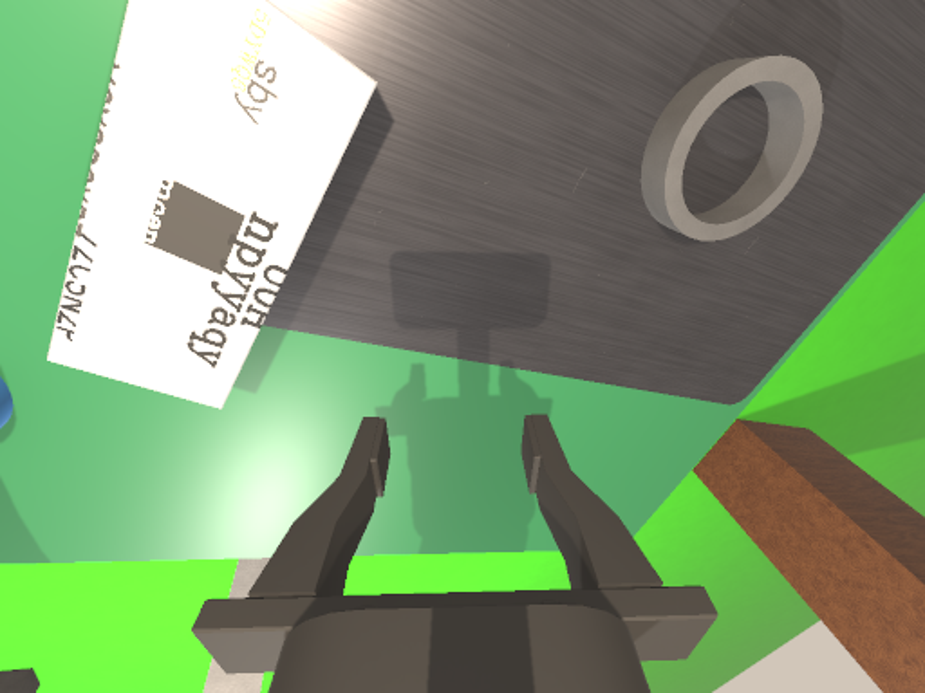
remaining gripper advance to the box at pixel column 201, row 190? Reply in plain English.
3.1in in the pointing direction.
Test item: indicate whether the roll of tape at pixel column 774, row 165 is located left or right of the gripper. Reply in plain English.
Right, as far as I can tell.
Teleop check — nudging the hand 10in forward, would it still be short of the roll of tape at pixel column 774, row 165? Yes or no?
No.
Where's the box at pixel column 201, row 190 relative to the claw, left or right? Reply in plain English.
Left, I think.
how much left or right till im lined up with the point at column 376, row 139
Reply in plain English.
Something like 1.6in to the left.
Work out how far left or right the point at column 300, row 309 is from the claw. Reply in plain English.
It comes to 3.8in to the left.
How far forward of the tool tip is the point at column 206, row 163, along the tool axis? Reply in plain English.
3.1in forward.
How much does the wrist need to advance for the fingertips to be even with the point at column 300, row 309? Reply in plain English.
I'd say 5.2in.
